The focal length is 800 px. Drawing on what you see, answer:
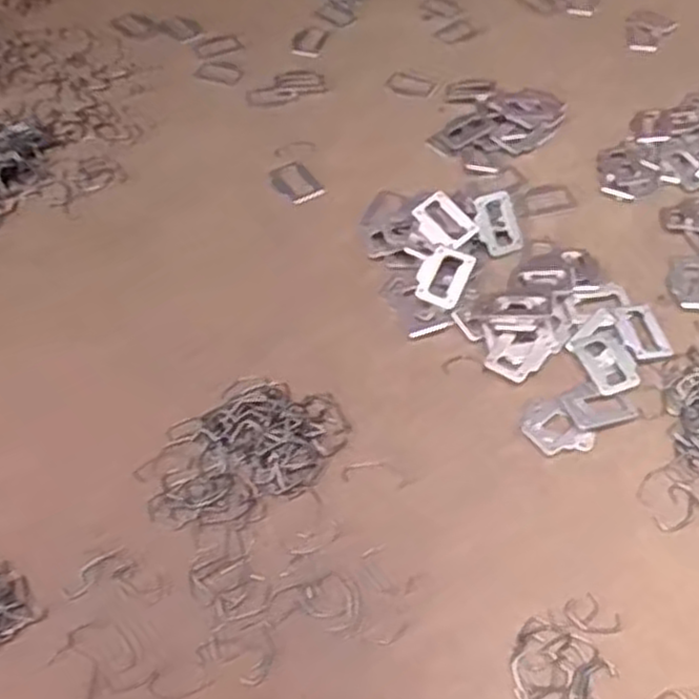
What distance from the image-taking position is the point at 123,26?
0.916m

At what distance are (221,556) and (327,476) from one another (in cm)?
8.5

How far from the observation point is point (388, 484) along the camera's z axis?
546 millimetres

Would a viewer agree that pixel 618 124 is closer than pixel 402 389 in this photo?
No

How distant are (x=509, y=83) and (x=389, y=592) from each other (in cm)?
55.0

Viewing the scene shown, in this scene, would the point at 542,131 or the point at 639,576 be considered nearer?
the point at 639,576

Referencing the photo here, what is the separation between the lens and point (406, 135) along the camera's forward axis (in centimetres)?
79.0

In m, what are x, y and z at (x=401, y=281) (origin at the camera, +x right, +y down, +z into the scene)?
(0.043, -0.056, 0.652)

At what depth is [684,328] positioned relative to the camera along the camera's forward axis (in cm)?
61.0

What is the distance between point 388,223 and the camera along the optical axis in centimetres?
68.1

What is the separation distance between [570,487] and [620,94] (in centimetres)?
46.9

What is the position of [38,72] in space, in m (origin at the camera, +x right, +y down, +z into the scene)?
(-0.311, -0.281, 0.847)

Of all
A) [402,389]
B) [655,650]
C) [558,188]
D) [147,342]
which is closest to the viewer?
[655,650]

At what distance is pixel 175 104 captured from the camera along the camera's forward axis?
2.676ft

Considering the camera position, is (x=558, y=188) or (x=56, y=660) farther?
(x=558, y=188)

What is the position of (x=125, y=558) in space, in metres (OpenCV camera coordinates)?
(-0.139, 0.132, 0.521)

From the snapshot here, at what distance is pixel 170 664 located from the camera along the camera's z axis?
48.0cm

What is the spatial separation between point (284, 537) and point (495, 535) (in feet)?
0.450

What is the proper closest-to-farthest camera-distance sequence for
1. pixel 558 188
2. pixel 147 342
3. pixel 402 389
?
1. pixel 402 389
2. pixel 147 342
3. pixel 558 188

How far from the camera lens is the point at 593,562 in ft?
1.625

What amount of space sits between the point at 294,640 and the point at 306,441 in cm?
13.4

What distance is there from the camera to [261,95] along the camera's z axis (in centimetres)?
82.2

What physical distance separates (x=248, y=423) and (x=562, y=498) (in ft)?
0.733
